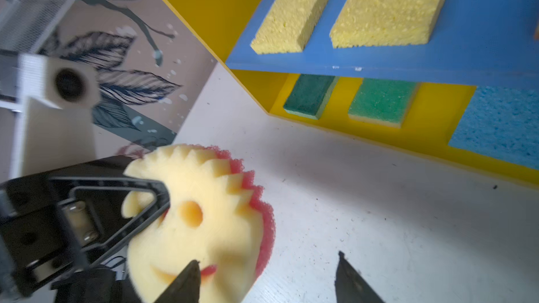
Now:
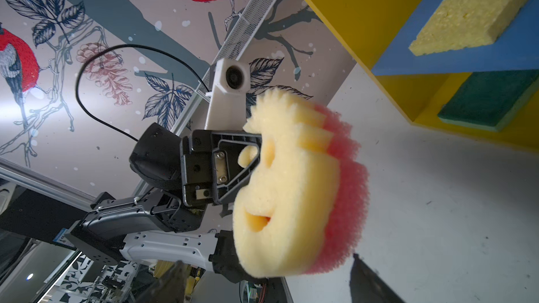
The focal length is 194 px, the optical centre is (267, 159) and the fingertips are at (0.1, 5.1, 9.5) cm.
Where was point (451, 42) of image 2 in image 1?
[278, 45]
